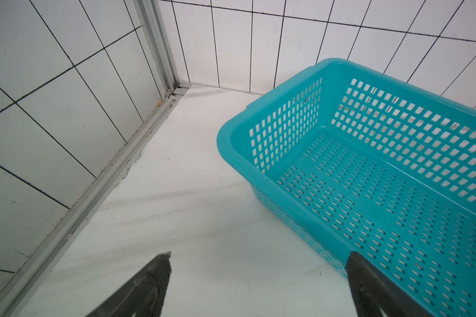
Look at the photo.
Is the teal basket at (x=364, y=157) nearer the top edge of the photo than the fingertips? yes
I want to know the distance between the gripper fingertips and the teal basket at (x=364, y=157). 281 mm
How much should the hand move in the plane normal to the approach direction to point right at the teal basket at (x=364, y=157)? right by 185 mm; down by 45 mm
